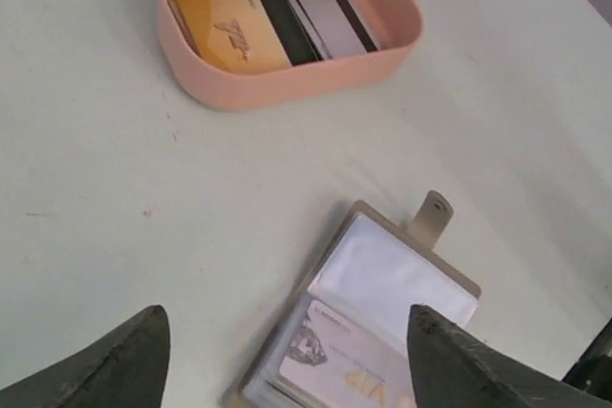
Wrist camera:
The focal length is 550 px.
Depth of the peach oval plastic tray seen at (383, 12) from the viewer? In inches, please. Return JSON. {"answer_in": 17.3}
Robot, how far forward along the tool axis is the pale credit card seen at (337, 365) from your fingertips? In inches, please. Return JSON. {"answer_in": 2.5}
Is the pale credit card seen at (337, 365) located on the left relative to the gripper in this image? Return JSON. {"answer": false}
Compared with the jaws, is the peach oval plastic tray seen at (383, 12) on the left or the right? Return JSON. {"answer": "right"}
